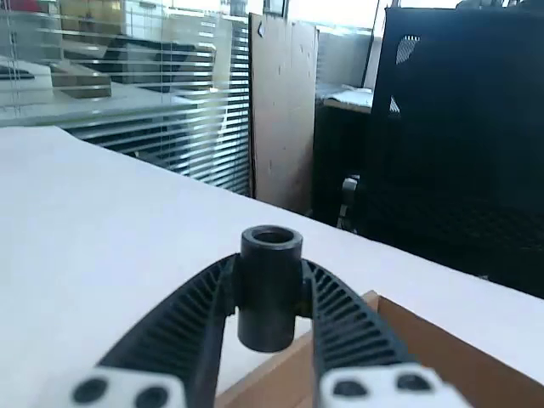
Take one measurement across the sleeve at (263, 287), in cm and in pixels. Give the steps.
Real span ≈ 1.9 cm
Edge pixels: (240, 286), (301, 291)
Span in the image = √((301 − 240)² + (291 − 286)²) = 61 px
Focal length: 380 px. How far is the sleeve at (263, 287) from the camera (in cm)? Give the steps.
Distance = focal length × real span / span in the image = 380 × 1.9 / 61 = 11.8 cm
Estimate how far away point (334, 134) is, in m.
1.467
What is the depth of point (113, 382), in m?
0.072
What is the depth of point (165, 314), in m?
0.096
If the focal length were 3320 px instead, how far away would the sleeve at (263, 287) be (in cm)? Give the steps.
Distance = focal length × real span / span in the image = 3320 × 1.9 / 61 = 103.4 cm
